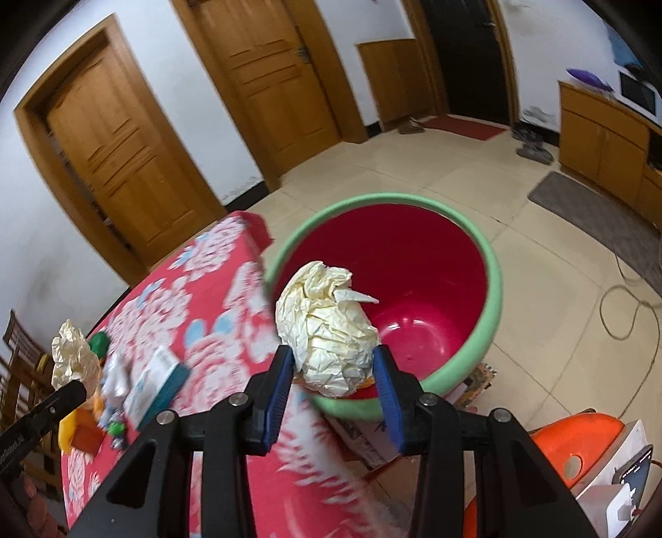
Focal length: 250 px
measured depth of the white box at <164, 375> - 7.5 inches
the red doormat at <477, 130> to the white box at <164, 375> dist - 94.2 inches
